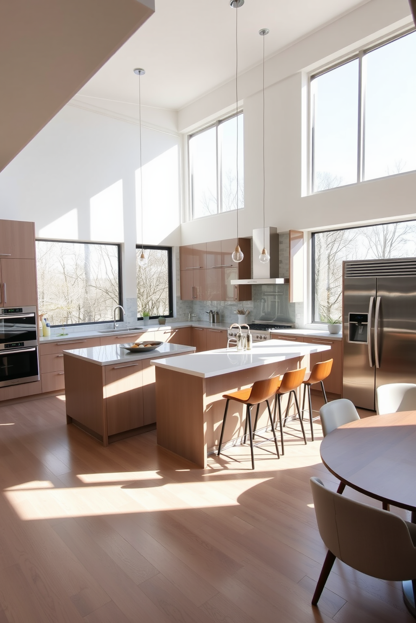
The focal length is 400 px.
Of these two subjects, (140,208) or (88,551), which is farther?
(140,208)

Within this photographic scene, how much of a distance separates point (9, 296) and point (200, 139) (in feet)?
15.5

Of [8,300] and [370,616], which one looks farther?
[8,300]

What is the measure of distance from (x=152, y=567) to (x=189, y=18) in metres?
5.72

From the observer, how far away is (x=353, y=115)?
206 inches

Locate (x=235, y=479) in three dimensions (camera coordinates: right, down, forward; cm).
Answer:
(22, 136, 323)

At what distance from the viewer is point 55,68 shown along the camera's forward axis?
131cm

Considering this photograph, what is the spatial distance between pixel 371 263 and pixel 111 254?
4.31m

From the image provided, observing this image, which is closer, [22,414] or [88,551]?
[88,551]

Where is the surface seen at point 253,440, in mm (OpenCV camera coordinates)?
(449, 1285, 3959)

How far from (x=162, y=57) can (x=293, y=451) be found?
18.4 ft

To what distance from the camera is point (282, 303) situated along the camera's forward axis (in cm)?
636

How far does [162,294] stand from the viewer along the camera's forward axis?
7766mm

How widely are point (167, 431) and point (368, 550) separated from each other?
2.46 m

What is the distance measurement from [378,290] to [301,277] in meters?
1.51

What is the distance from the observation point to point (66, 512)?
2.81m

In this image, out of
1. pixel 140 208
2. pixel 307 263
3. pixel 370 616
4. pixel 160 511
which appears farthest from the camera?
pixel 140 208

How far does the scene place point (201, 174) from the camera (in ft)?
25.4

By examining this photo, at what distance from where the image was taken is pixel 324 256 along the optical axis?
19.2ft

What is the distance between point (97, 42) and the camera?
3.80 ft

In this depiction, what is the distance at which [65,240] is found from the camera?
6.36 metres

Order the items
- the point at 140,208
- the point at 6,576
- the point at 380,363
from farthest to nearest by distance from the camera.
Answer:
the point at 140,208, the point at 380,363, the point at 6,576

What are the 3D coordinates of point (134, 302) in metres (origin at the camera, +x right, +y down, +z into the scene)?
(-1.32, -0.16, 7.12)
